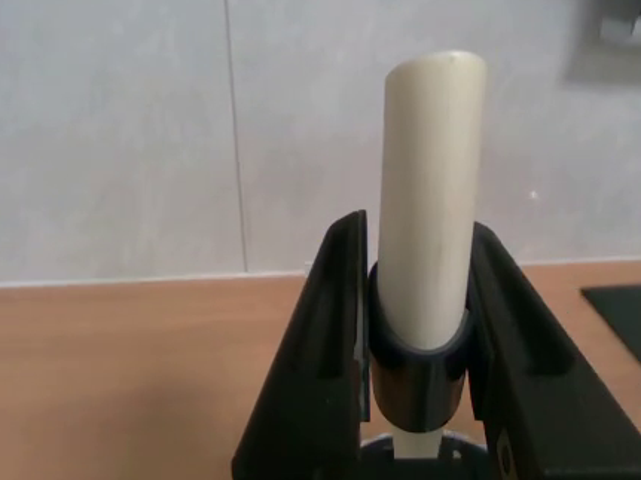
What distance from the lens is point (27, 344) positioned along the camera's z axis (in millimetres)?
586

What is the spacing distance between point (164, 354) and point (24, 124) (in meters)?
0.326

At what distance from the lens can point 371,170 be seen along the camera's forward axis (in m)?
0.683

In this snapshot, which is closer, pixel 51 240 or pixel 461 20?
pixel 461 20

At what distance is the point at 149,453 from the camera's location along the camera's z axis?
47.0cm

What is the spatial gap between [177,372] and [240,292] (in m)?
0.155

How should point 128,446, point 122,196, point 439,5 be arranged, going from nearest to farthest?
1. point 128,446
2. point 439,5
3. point 122,196

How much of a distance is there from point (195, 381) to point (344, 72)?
0.410 m

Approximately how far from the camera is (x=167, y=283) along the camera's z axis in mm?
699

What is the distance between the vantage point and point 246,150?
2.156 ft

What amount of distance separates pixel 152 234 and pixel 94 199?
0.086 metres

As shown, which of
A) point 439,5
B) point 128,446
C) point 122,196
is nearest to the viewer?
point 128,446

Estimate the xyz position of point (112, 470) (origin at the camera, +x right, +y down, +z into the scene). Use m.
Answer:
(-0.192, 0.214, 0.455)

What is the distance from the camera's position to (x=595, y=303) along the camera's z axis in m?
0.697

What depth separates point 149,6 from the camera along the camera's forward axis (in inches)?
21.87

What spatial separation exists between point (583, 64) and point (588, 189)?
209 mm

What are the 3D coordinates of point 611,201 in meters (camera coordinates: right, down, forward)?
(0.488, -0.066, 0.753)

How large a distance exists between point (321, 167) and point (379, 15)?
20.8 cm

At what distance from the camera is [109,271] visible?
741mm

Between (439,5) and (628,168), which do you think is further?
(628,168)

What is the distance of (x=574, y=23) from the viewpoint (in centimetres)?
59.0

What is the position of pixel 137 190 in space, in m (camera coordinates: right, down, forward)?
(-0.245, -0.066, 0.679)

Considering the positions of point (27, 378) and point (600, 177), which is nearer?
point (27, 378)
